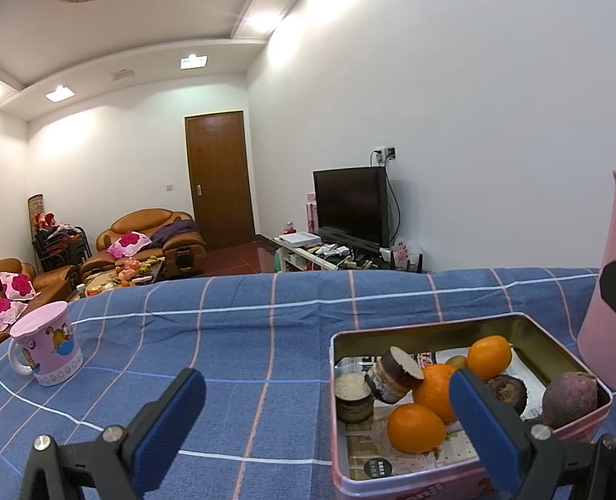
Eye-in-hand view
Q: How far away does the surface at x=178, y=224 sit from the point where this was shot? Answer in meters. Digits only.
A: 3.40
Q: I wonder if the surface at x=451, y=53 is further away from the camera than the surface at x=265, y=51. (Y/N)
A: N
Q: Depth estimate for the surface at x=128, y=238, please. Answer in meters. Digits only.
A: 3.06
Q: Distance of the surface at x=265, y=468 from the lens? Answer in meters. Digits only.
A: 0.16
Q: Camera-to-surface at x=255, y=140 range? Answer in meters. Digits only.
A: 4.04
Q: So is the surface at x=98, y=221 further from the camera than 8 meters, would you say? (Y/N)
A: N
